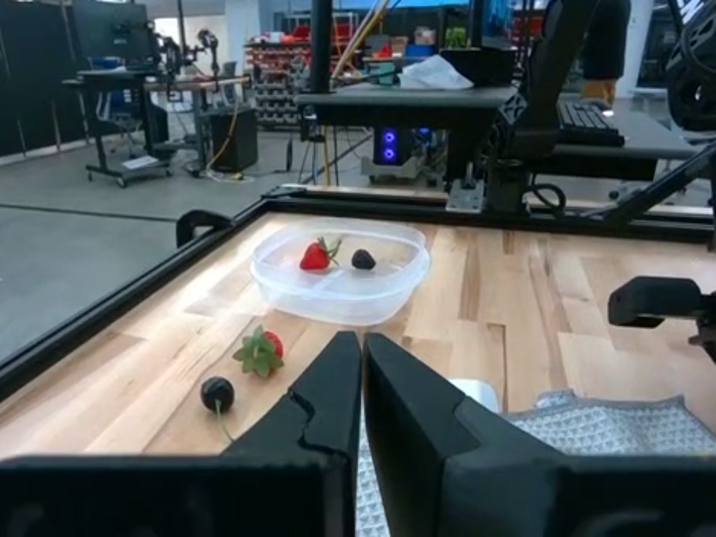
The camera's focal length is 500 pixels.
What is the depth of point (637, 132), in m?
1.002
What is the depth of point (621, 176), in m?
0.891
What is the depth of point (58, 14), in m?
4.399
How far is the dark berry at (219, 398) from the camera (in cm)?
36.8
